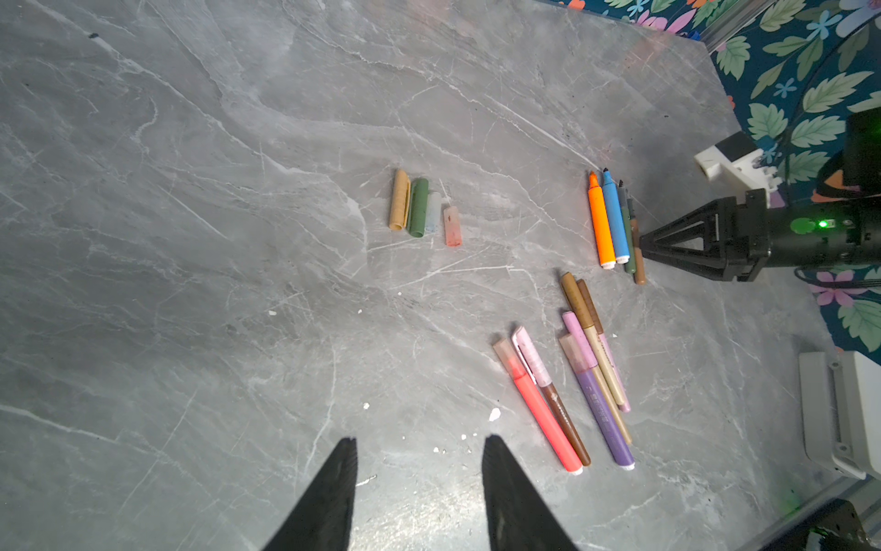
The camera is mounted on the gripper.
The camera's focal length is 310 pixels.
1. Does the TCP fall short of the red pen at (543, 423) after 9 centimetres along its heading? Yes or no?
yes
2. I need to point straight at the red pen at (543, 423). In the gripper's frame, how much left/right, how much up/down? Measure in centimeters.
11.6 centimetres to the right and 15.5 centimetres down
